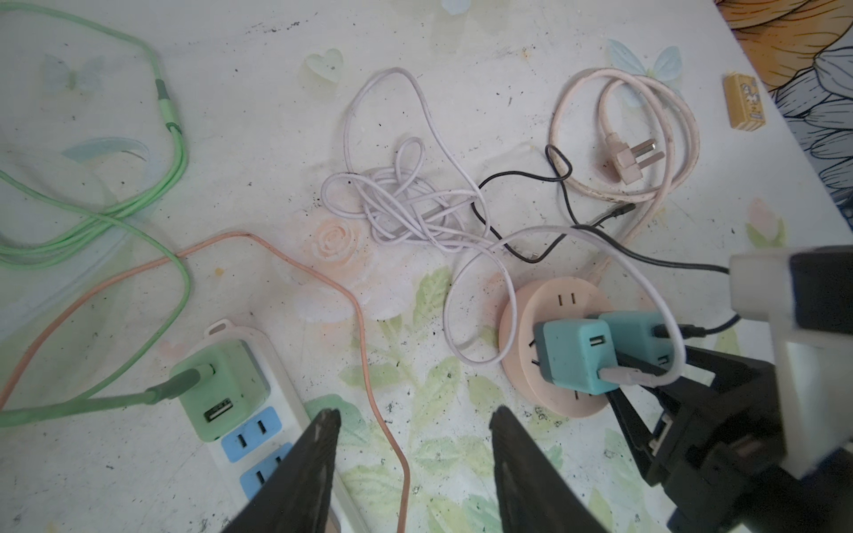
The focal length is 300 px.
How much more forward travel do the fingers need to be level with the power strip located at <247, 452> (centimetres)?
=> Looks like 5.5 centimetres.
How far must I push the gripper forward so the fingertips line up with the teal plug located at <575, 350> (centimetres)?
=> That'd be 8.6 centimetres.
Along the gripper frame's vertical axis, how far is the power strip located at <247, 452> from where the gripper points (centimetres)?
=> Go 9.7 centimetres down.
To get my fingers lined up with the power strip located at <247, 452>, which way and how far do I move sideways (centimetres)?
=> From here, 10.3 centimetres to the left.
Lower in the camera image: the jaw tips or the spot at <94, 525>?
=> In the camera image, the spot at <94, 525> appears lower than the jaw tips.
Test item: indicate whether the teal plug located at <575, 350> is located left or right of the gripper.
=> I'd say right.
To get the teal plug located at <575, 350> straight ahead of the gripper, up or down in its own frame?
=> The gripper should go down.
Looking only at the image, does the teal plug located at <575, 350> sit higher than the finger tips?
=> Yes.
